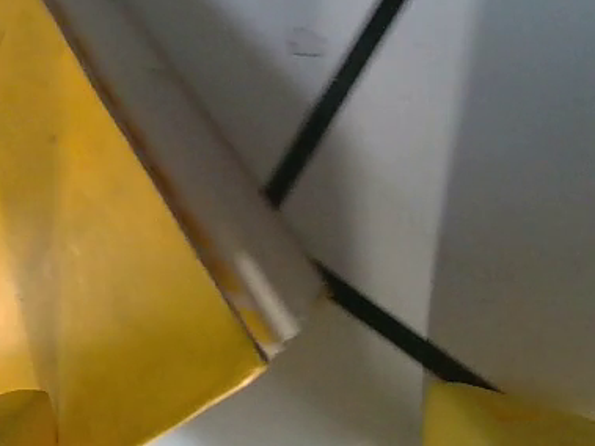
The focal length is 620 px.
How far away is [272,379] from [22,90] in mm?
63

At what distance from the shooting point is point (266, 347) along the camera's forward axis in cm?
8.5

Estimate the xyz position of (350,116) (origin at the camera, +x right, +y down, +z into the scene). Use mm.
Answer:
(8, -16, 97)

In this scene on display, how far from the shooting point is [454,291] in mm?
96

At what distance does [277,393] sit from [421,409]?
2.4cm

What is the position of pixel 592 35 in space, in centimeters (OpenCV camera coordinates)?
(3.9, -2.5, 8.6)

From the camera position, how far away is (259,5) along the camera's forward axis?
0.10 metres

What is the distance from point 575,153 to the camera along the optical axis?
8.9 cm

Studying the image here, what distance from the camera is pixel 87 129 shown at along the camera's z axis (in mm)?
90

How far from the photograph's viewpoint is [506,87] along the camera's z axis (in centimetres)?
9.0

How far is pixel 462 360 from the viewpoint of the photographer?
0.320ft

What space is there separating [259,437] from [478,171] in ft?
0.19

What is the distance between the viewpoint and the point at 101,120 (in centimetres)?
8.9

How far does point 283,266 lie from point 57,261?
1.41 inches

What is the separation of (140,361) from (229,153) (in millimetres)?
36

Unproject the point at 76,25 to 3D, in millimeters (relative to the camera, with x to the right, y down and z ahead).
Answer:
(-34, -31, 92)

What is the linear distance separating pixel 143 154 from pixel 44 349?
0.122 ft

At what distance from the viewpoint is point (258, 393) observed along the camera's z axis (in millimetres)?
109
